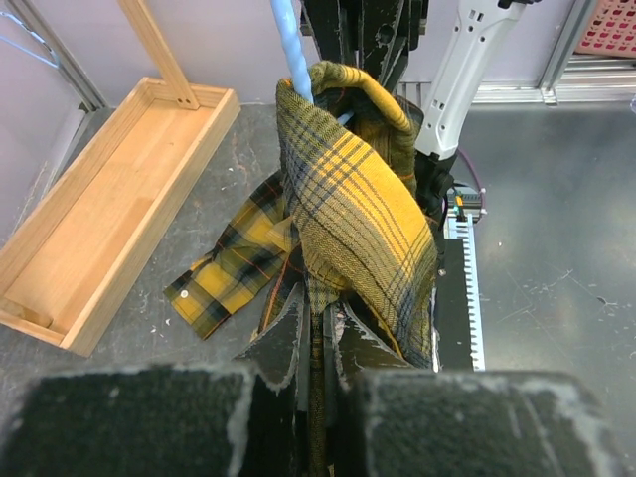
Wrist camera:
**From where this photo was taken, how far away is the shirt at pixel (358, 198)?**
11.0 centimetres.

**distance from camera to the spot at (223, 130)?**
Maybe 80.7 centimetres.

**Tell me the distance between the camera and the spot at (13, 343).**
Approximately 62.7 centimetres.

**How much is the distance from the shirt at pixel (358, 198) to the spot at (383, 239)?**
Best guess: 1.5 centimetres.

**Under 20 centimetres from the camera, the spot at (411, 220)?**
yes

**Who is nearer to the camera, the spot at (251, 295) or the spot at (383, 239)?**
That's the spot at (383, 239).

